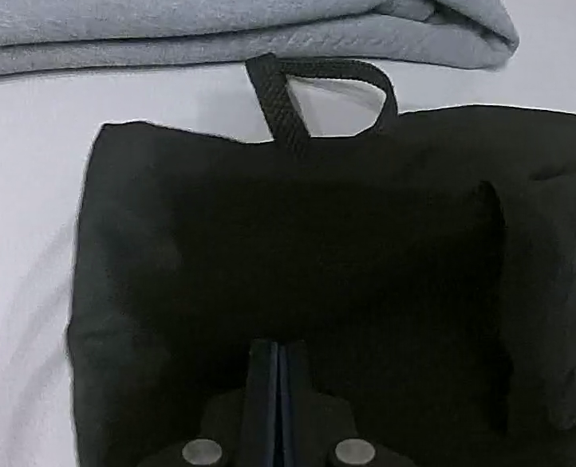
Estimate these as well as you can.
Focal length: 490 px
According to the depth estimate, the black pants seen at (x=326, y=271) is 6.6 in from the camera.
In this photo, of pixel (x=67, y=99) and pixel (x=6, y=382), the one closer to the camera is pixel (x=6, y=382).
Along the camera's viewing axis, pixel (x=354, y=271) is 6.7 in out.
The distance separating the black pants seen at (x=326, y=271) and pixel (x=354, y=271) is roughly 0.4 in.
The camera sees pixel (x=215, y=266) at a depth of 6.4 in.
